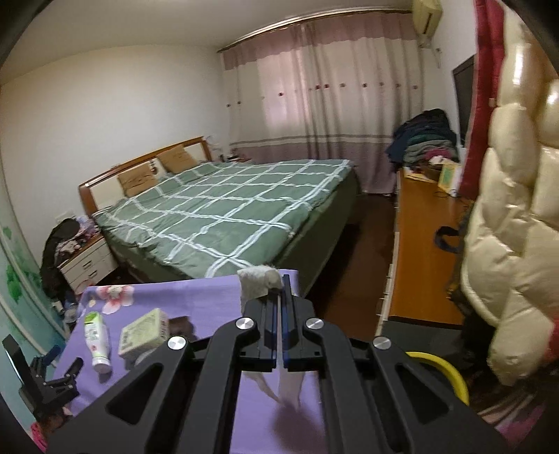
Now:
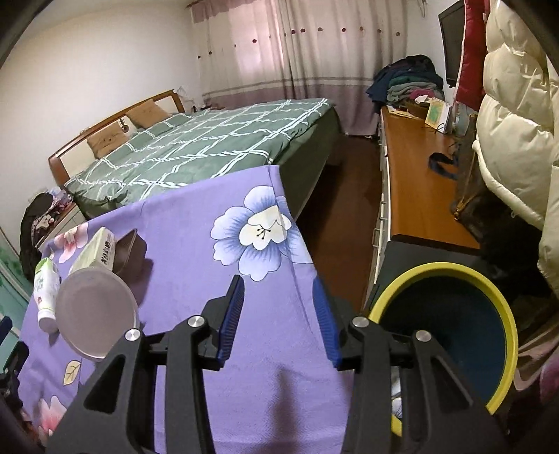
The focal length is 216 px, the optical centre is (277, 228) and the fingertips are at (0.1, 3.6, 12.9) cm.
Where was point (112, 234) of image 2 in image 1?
[166, 314]
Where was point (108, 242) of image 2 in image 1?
[164, 321]
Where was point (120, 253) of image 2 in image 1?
[172, 328]
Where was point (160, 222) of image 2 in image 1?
[202, 308]
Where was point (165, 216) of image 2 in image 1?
[206, 302]
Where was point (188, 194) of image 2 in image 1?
[224, 287]
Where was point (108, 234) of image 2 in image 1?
[163, 314]
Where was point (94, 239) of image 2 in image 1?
[150, 316]
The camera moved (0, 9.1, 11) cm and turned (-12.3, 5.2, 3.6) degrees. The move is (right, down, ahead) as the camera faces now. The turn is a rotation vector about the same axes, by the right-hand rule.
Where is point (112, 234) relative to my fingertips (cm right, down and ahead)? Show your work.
In image 1: (166, 314)
Lens distortion: too large to triangulate
Depth by eye: about 22.7 cm
Right of the camera: about -22.2 cm
Down from the camera: about 0.8 cm
From the fingertips = (right, down, depth) - fingertips = (-22.2, 0.8, 22.7) - (0.1, 3.6, 12.9) = (-22.3, -2.8, 9.8) cm
Is that point where the fingertips would close? no
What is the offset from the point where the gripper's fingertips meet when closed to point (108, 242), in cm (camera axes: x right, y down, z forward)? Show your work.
In image 1: (164, 321)
Lens distortion: too large to triangulate
Depth by eye: about 21.2 cm
Right of the camera: about -21.6 cm
Down from the camera: about 1.8 cm
From the fingertips = (right, down, depth) - fingertips = (-21.6, 1.8, 21.2) - (0.1, 3.6, 12.9) = (-21.7, -1.8, 8.3) cm
Is that point where the fingertips would close? no
